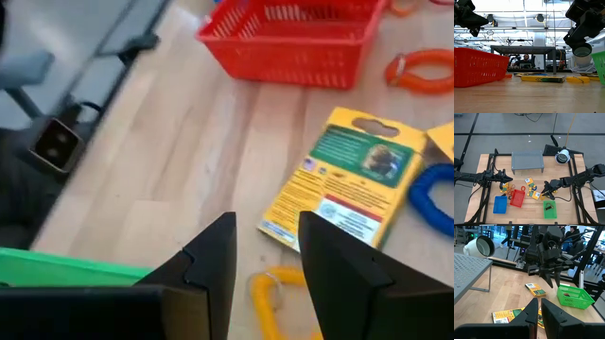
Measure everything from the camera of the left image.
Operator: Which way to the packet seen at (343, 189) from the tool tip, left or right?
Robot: right
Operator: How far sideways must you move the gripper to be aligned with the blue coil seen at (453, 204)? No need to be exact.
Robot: 12 centimeters right
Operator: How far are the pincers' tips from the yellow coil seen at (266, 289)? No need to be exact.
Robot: 10 centimeters
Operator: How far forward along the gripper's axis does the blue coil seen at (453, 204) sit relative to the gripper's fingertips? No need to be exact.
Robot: 7 centimeters
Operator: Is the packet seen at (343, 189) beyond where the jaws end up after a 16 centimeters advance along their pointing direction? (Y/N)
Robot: N
